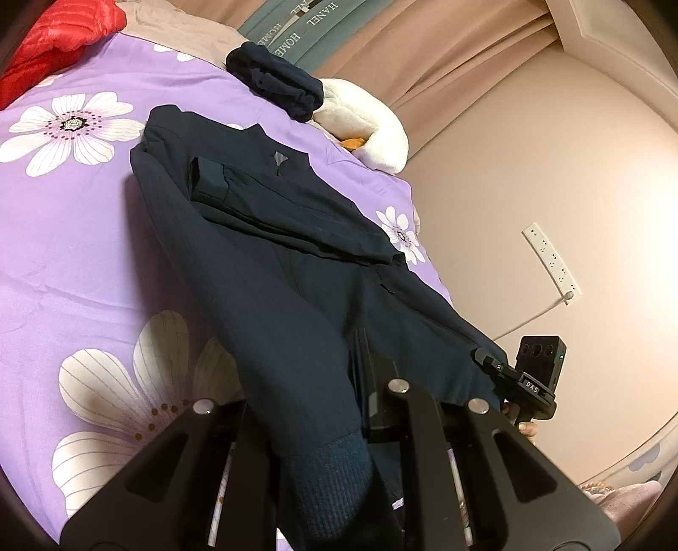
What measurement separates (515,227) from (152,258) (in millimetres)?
1361

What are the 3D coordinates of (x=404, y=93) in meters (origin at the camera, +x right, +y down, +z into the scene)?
(0.394, -1.056, 1.267)

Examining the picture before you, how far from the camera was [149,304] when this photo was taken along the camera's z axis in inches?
7.65

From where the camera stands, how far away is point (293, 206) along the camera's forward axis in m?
0.42

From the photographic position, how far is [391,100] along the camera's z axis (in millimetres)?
1297

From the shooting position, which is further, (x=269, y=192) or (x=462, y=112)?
(x=462, y=112)

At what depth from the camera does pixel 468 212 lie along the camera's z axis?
127.4cm

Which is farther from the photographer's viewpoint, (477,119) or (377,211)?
(477,119)

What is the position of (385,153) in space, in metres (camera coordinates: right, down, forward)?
(0.174, -0.436, 0.896)

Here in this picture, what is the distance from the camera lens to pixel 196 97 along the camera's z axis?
46.8 centimetres

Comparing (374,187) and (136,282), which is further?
(374,187)

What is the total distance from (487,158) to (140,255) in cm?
161.3

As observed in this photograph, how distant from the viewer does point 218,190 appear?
30.8 cm

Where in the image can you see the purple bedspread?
(76, 237)

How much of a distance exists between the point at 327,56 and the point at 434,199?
1.05 m

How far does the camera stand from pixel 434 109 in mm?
1344

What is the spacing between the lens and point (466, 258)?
122.7cm

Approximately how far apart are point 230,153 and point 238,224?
0.648 ft
